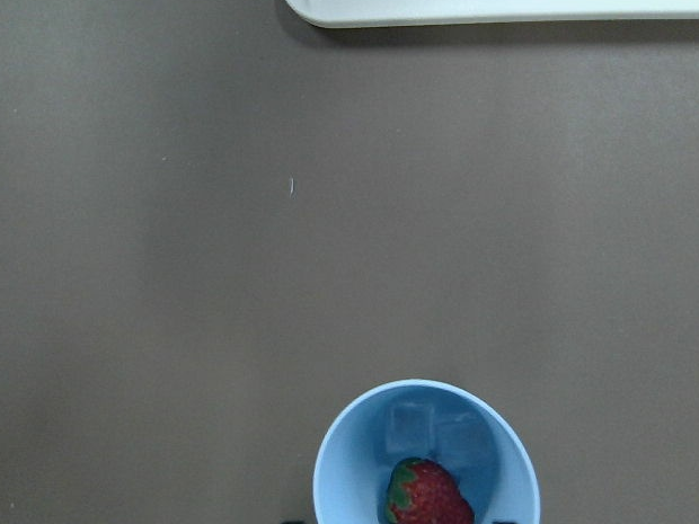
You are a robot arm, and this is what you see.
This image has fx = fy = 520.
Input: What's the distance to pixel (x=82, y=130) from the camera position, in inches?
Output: Looks like 12.8 in.
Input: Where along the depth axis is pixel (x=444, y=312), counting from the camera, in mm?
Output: I'd say 268 mm.
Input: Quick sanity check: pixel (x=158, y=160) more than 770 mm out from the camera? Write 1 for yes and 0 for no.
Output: 0
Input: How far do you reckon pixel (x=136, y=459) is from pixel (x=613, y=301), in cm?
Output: I get 26.5 cm.
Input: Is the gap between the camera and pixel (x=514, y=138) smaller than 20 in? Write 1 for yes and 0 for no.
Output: 1
